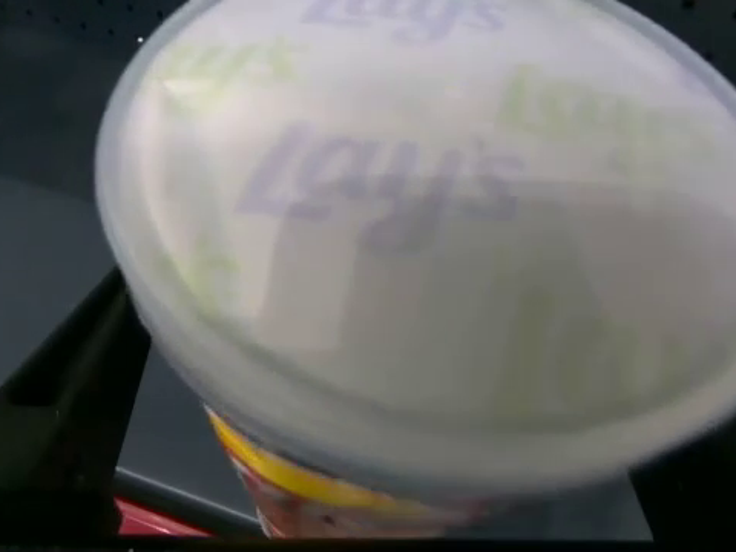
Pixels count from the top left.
1. whats closer to the camera the surface at (86,267) or the surface at (175,400)
The surface at (175,400).
2. Please estimate how far the surface at (22,88) lies from the surface at (175,400). (Unit: centimetres) A rough figure will do.
Approximately 28 cm.
3. What depth does the camera see the surface at (198,519) at? (Unit: centimetres) A rough figure will do.
Approximately 21 cm.
